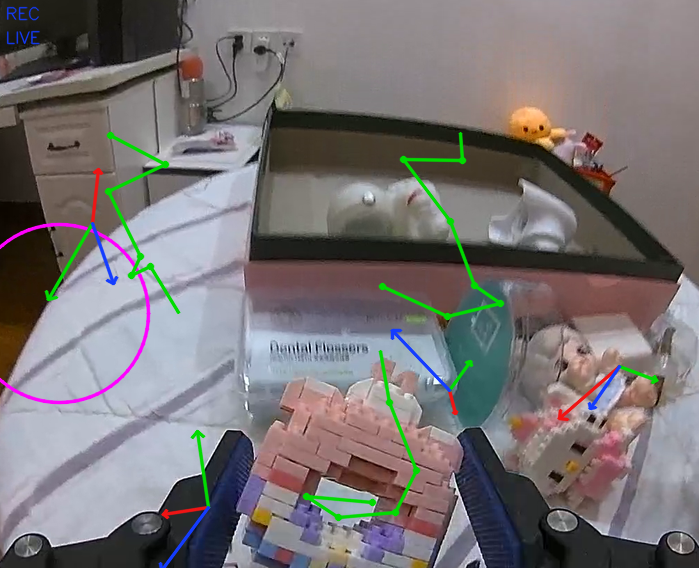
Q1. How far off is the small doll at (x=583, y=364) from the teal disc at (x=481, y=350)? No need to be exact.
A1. 2 inches

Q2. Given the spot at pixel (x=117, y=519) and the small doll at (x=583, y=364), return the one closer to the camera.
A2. the spot at pixel (x=117, y=519)

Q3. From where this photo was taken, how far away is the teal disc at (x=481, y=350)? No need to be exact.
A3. 7 inches

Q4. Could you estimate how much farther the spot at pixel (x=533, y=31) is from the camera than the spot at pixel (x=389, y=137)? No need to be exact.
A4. 29 inches

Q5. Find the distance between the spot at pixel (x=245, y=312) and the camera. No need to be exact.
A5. 7 inches

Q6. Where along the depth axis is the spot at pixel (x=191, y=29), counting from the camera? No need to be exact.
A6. 47 inches

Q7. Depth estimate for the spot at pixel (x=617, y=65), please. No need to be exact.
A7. 45 inches

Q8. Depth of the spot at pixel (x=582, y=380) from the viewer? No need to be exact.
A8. 7 inches

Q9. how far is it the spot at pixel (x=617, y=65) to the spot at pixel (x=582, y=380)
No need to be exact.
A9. 59 inches

